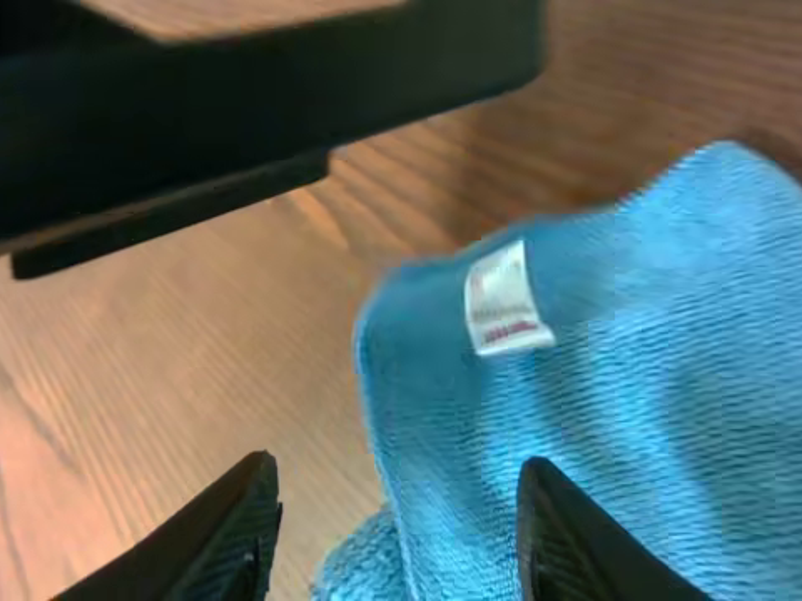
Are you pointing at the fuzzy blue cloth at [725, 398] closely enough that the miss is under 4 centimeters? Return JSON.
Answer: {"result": false}
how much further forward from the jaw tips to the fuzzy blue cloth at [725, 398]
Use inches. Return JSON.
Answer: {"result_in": 2}
